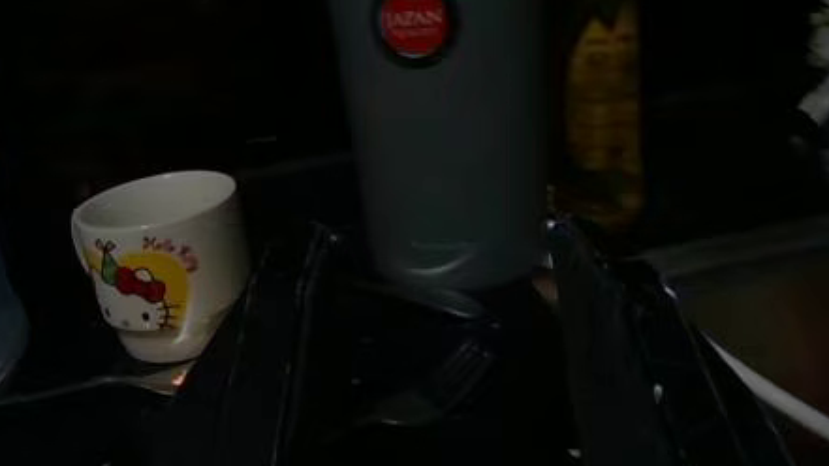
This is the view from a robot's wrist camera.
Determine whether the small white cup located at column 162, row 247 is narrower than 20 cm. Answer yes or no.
yes
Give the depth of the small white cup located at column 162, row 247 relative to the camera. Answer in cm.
37.3 cm.
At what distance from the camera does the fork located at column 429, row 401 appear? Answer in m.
Looks like 0.344 m.
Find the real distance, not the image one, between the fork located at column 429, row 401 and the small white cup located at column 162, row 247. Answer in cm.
Roughly 14.7 cm.
